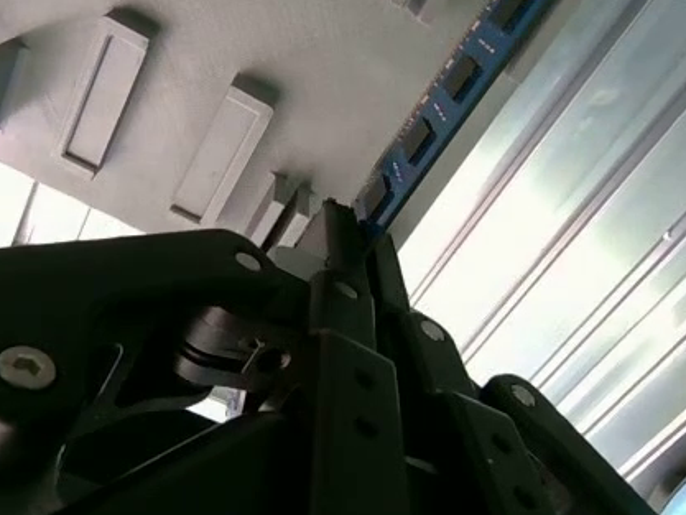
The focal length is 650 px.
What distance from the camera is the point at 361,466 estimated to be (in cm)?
7.8

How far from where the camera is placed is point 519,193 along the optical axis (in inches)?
10.52

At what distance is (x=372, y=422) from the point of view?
88mm

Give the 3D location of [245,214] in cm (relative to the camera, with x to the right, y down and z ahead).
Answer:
(-3.9, -1.7, 25.9)

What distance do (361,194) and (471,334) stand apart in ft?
0.48

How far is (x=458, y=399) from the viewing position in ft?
0.34

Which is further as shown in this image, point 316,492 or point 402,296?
point 402,296

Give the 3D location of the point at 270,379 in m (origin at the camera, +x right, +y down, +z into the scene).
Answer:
(-0.013, 0.021, 0.111)

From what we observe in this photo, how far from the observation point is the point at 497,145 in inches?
10.13

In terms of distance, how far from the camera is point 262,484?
7.7 cm

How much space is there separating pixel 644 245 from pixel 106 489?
0.26 m

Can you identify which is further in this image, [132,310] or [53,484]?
[132,310]

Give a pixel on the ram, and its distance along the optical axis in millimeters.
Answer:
(463,71), 159 millimeters

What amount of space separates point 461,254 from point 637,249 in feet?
0.24

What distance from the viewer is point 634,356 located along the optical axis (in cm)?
30.7

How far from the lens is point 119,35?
0.708 ft

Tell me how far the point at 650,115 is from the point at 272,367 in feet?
0.67

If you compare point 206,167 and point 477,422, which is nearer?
point 477,422
